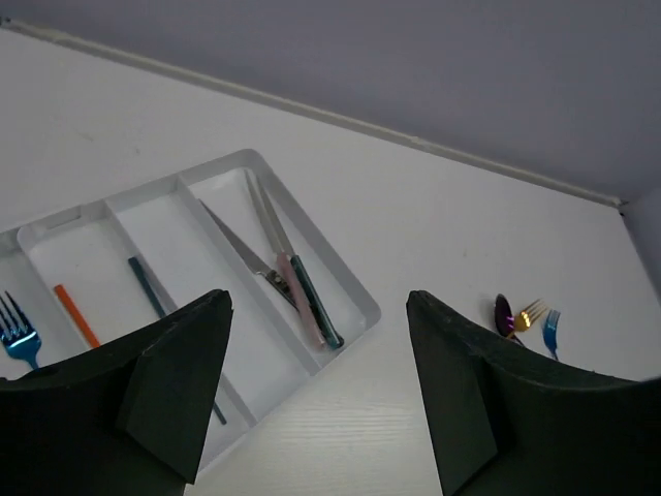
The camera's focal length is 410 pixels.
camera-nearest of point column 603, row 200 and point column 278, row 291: Point column 278, row 291.
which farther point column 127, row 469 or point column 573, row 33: Point column 573, row 33.
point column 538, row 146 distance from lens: 0.74 meters.
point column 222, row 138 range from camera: 0.53 meters.
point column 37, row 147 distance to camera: 0.43 meters.
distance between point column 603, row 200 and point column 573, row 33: 0.45 meters.
